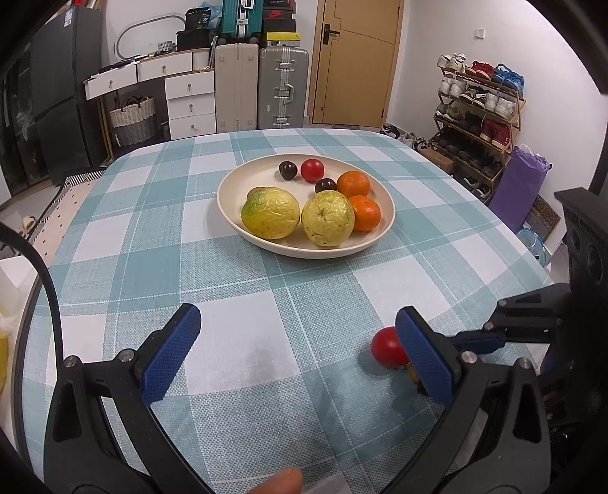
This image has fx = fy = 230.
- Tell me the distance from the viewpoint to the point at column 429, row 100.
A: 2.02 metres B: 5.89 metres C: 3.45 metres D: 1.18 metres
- A
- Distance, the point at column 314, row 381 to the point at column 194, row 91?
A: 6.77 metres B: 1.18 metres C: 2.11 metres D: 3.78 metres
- C
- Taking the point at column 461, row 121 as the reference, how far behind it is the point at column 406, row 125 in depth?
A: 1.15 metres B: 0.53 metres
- A
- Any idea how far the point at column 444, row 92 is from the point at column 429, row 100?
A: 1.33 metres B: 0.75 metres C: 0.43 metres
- B
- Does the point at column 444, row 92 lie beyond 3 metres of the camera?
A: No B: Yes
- A
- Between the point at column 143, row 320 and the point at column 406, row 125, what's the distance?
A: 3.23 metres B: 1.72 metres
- A
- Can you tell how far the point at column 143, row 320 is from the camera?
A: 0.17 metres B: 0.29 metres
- A
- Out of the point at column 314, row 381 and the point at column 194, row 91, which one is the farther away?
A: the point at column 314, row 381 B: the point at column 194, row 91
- B
